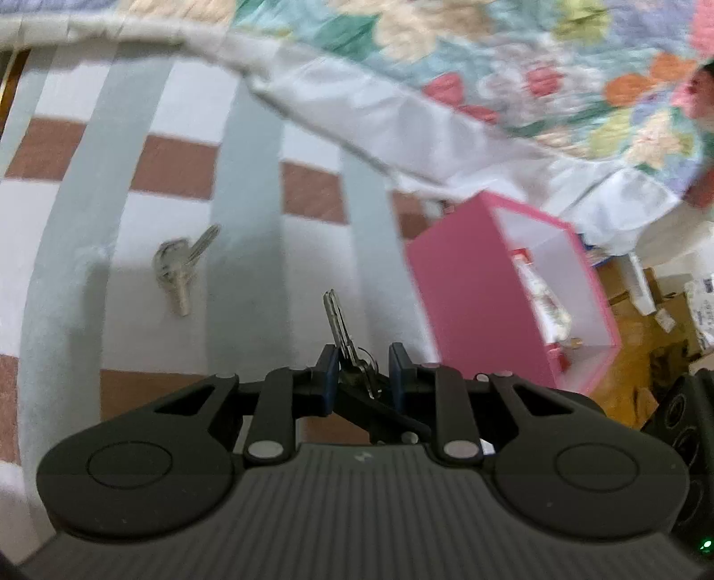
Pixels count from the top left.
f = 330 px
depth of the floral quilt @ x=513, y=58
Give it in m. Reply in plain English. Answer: Its depth is about 0.262 m.
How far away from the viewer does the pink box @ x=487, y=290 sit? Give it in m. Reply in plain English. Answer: 0.267 m, roughly.
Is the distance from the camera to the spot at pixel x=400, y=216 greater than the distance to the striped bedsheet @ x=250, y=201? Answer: yes
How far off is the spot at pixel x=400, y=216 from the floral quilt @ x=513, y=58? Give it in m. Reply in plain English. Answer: ~0.222 m
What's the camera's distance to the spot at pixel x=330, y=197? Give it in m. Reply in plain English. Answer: Its depth is about 0.326 m.
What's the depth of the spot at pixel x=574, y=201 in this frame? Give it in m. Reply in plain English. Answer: Estimated at 0.497 m.
